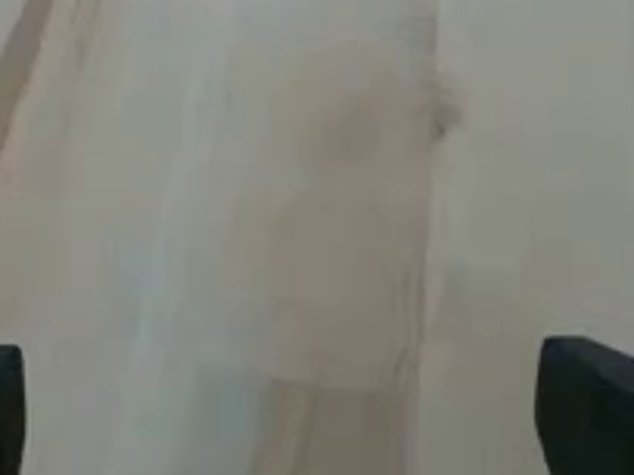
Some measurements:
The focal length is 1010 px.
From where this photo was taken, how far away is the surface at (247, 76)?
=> 227 millimeters.
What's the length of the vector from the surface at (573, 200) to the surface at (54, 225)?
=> 106 millimeters.
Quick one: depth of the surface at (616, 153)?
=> 222 millimeters.
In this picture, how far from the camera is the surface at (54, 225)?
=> 202 millimeters.
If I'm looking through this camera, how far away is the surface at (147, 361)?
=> 188 millimeters.
